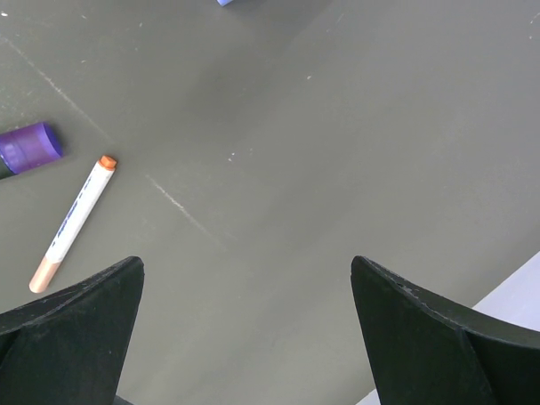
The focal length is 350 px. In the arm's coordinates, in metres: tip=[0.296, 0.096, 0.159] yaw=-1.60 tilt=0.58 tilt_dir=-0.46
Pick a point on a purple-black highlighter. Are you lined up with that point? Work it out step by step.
Purple-black highlighter: pixel (11, 153)
Going straight down, the gripper lands at: (199, 181)
Offset right in the image ≈ -0.124 m
Offset up in the image ≈ 0.029 m
Image right, in the arm's axes = (cos(yaw), sin(yaw)) = (cos(-1.60), sin(-1.60)) = (-0.029, -1.000)
Image up, in the arm's axes = (-sin(yaw), cos(yaw)) = (1.000, -0.029)
Move = offset right × image right + offset up × image up = -0.124 × (-0.029, -1.000) + 0.029 × (1.000, -0.029) = (0.033, 0.123) m
New position = tip + move = (0.296, 0.096) + (0.033, 0.123) = (0.329, 0.219) m
Length of the move = √(0.033² + 0.123²) = 0.127 m
Lined up (within 0.02 m)? 0.127 ≥ 0.02, so no
